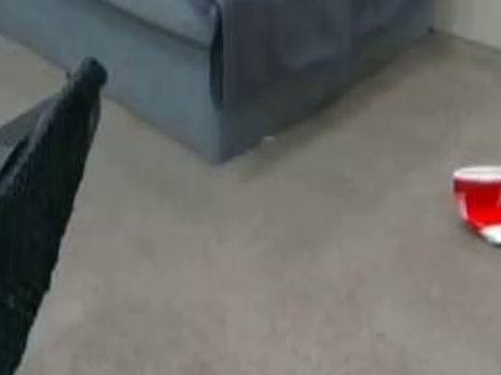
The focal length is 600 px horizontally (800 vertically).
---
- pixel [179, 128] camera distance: 113.4 cm.
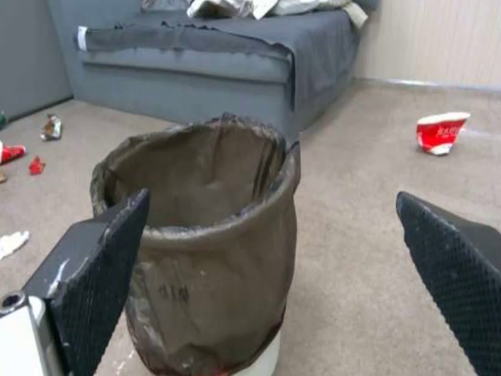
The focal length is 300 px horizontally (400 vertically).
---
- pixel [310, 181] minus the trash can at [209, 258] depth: 58.3 cm.
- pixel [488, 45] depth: 126.8 cm.
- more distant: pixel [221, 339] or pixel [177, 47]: Pixel [177, 47].
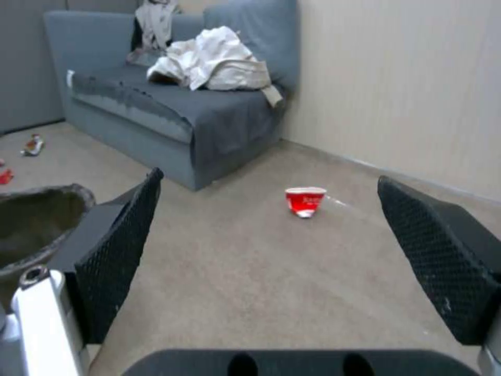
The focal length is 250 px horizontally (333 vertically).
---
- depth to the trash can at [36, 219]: 57.9 cm.
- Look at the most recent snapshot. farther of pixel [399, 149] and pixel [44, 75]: Pixel [44, 75].
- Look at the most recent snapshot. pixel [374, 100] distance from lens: 130.6 cm.
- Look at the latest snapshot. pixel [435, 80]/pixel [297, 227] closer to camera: Pixel [297, 227].
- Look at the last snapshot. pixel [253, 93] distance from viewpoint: 128.9 cm.
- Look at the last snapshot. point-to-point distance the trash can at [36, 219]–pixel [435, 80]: 149.2 cm.
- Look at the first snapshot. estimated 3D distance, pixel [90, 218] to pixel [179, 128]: 22.2 cm.
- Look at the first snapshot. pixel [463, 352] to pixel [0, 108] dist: 98.9 cm.
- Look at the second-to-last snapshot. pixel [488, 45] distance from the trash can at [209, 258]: 148.4 cm.
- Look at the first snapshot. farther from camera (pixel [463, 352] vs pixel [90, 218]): Pixel [90, 218].
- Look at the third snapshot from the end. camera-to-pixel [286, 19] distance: 101.9 cm.
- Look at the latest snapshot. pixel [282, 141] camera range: 164.5 cm.
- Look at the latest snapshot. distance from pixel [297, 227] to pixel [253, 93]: 59.8 cm.
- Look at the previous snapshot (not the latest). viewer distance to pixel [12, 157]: 118.8 cm.
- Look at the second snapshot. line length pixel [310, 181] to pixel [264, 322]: 55.7 cm.
